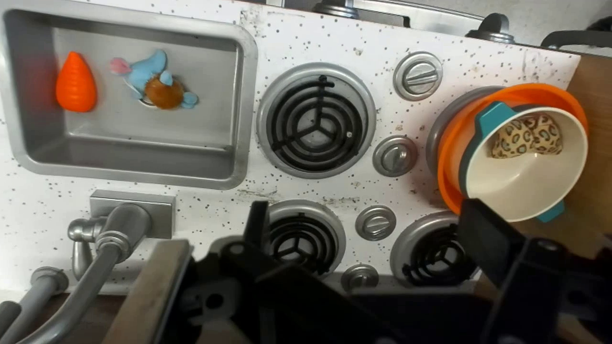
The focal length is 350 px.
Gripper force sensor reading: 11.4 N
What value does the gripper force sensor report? 11.4 N
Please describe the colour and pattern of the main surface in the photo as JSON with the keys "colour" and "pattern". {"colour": "white", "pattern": "speckled"}
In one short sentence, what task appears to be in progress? A robotic gripper appears to be moving toy objects around a play kitchen.
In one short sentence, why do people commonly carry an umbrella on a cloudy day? They carry one to stay dry in case it rains.
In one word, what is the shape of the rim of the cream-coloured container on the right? Round
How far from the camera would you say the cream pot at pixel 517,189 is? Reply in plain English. The cream pot at pixel 517,189 is at a depth of 398 millimetres.
